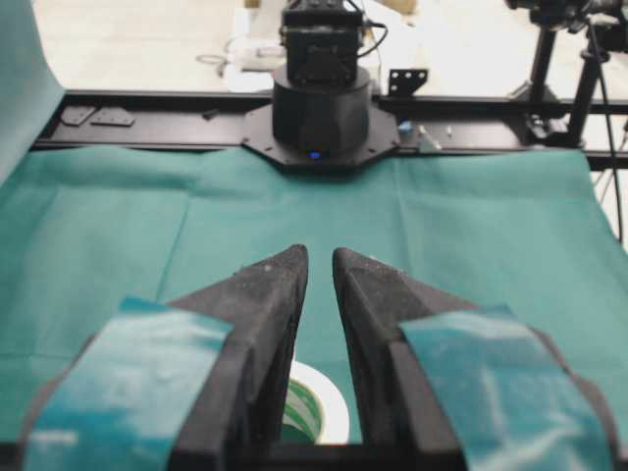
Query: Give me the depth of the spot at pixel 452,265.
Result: Seen from the camera, the spot at pixel 452,265 lies at a depth of 24.8 inches.
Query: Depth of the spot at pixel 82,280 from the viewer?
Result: The spot at pixel 82,280 has a depth from the camera of 24.1 inches.
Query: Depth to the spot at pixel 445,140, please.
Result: The spot at pixel 445,140 has a depth from the camera of 33.3 inches.
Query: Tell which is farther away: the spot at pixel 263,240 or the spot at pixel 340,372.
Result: Between the spot at pixel 263,240 and the spot at pixel 340,372, the greater distance from the camera belongs to the spot at pixel 263,240.
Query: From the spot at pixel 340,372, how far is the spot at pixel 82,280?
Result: The real-world distance between the spot at pixel 340,372 and the spot at pixel 82,280 is approximately 10.6 inches.
